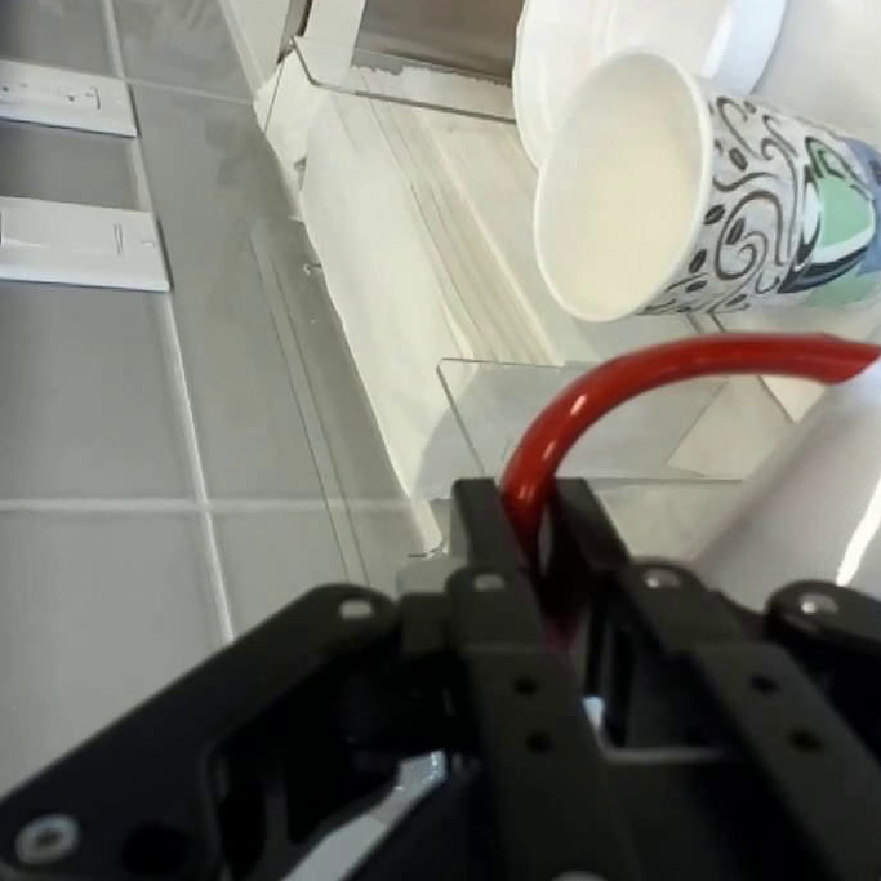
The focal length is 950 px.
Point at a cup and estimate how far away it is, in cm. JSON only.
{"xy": [719, 208], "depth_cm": 27.7}
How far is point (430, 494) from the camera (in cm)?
41.1
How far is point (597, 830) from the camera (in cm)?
7.5
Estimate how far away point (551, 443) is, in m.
0.165
